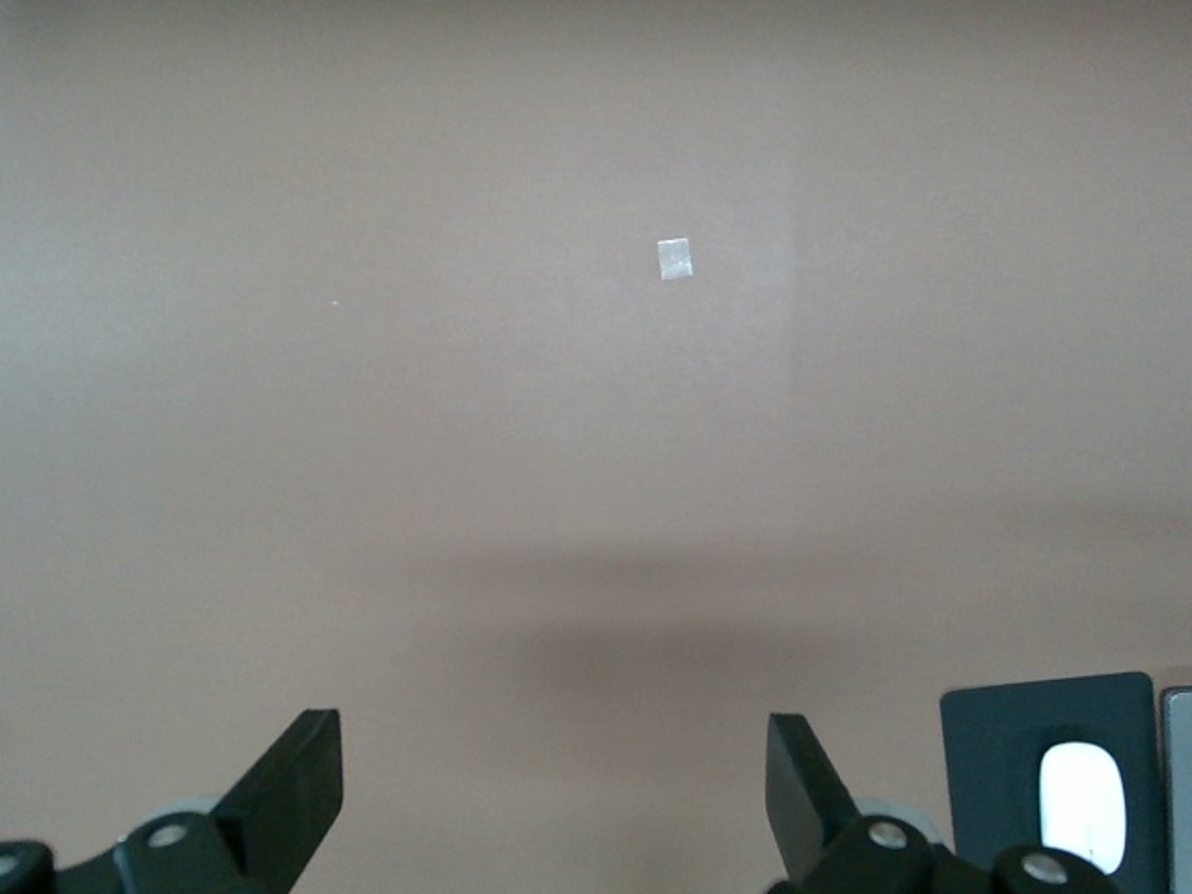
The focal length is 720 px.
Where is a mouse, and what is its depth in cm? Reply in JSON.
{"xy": [1083, 792], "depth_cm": 55.7}
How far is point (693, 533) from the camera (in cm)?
58.2
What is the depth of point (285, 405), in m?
0.603
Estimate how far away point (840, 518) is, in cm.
57.1
